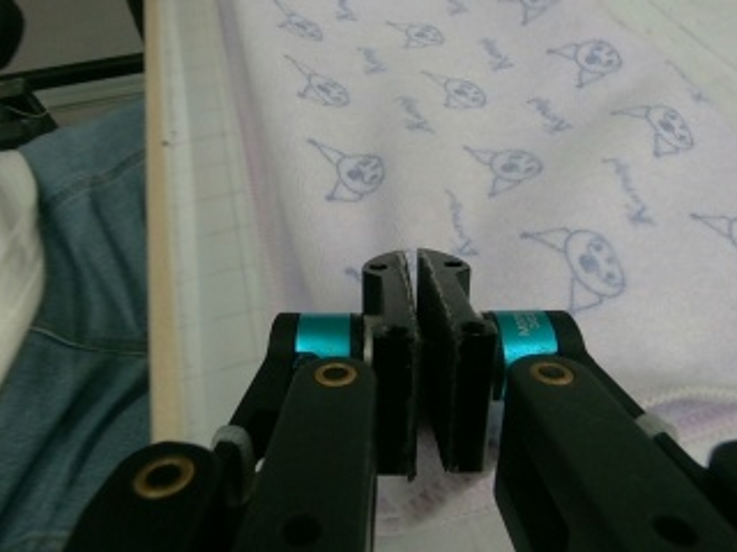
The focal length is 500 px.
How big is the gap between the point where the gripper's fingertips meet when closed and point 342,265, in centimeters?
6.7

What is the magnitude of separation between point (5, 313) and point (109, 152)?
0.158 m

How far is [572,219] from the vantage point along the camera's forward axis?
186 millimetres

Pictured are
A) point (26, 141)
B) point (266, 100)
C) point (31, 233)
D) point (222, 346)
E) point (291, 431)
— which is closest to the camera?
point (291, 431)

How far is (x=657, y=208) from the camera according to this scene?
0.188m

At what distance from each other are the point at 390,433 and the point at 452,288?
0.028m

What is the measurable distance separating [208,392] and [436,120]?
14.8 cm

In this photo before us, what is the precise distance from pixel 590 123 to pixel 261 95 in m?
0.146

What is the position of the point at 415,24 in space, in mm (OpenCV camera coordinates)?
(25, -135, 267)

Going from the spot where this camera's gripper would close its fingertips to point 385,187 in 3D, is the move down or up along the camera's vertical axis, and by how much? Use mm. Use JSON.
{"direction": "up", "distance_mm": 41}

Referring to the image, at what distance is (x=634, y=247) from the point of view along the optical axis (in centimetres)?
17.9

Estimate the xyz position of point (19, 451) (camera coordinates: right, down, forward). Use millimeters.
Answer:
(-165, 83, 232)

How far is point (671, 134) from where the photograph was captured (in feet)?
0.681

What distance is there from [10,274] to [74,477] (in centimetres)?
11.3

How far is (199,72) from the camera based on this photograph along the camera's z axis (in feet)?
0.847

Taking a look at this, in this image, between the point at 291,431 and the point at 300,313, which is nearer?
the point at 291,431

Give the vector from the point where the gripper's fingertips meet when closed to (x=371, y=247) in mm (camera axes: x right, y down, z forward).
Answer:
(-5, -17, 67)

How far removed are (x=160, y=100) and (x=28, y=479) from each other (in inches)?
7.65

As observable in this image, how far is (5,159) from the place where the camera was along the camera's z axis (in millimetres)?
352

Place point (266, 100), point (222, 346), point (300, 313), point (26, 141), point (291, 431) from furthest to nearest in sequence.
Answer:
point (26, 141) → point (266, 100) → point (222, 346) → point (300, 313) → point (291, 431)

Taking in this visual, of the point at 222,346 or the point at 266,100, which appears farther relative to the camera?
the point at 266,100

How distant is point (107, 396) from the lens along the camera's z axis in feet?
0.921

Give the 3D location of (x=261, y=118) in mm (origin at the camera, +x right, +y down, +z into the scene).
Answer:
(-48, -70, 221)

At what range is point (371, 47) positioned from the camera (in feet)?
0.824

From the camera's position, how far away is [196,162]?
8.59 inches

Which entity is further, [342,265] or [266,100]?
[266,100]

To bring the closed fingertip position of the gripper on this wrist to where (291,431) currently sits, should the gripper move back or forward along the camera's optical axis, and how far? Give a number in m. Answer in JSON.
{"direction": "back", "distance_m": 0.052}
